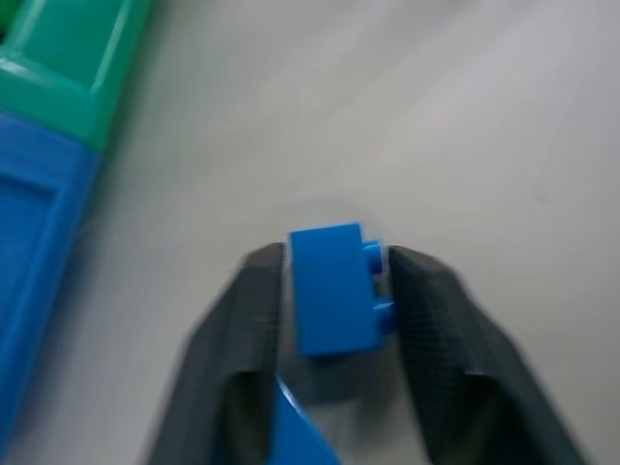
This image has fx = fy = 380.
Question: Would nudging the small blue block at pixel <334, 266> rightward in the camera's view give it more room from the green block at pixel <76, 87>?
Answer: yes

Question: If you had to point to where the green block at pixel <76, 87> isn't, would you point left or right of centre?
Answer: right

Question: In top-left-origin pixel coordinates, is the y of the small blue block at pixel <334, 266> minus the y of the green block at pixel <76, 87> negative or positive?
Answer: positive

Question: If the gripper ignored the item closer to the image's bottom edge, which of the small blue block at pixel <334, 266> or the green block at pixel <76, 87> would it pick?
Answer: the green block

